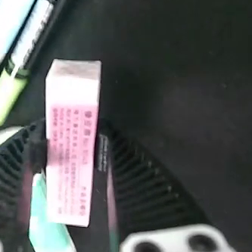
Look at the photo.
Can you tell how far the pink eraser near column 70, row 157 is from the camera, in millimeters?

Roughly 128 mm from the viewpoint.

